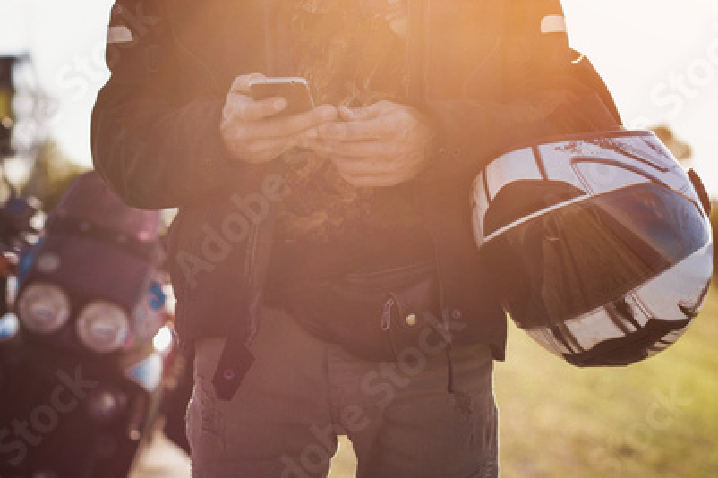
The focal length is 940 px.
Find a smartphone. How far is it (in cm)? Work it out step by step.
Location: (283, 90)
Opposite edges: (249, 85), (312, 101)
Size in the image = sqrt((312 - 249)^2 + (101 - 85)^2) = 65 px
Real size ≈ 6.5 cm
Depth = focal length * real size / size in the image = 940 * 6.5 / 65 = 94.0 cm
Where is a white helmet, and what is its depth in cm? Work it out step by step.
Location: (595, 244)
Opposite edges: (491, 162), (690, 321)
Size in the image = sqrt((690 - 491)^2 + (321 - 162)^2) = 255 px
Real size ≈ 28.2 cm
Depth = focal length * real size / size in the image = 940 * 28.2 / 255 = 104.0 cm
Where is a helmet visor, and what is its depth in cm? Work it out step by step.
Location: (593, 251)
Opposite edges: (500, 285), (700, 213)
Size in the image = sqrt((700 - 500)^2 + (285 - 213)^2) = 213 px
Real size ≈ 23.5 cm
Depth = focal length * real size / size in the image = 940 * 23.5 / 213 = 103.7 cm
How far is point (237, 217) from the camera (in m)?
1.05
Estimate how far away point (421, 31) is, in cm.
104.9
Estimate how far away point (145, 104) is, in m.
1.08
